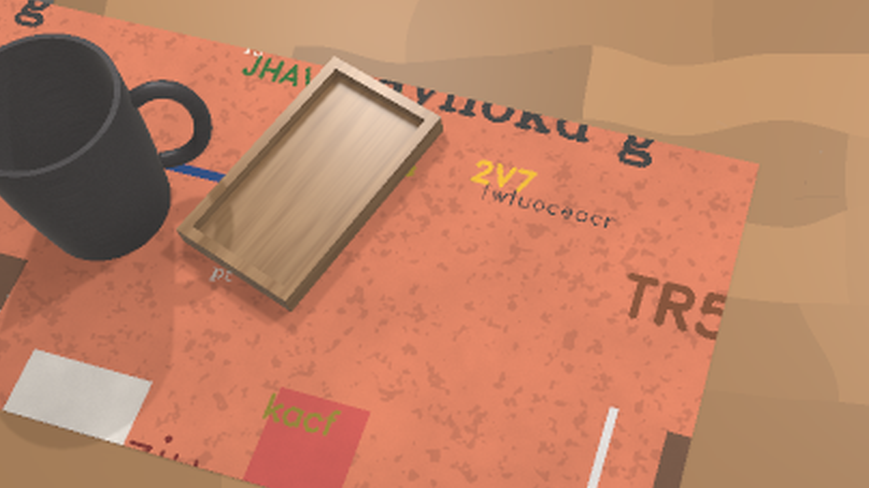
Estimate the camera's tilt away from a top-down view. 28°.
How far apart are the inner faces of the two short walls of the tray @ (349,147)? 12.8 cm.
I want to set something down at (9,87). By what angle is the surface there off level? 88°.
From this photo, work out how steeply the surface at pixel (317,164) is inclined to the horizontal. 0°.
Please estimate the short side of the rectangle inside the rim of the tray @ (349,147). 6.7 cm.
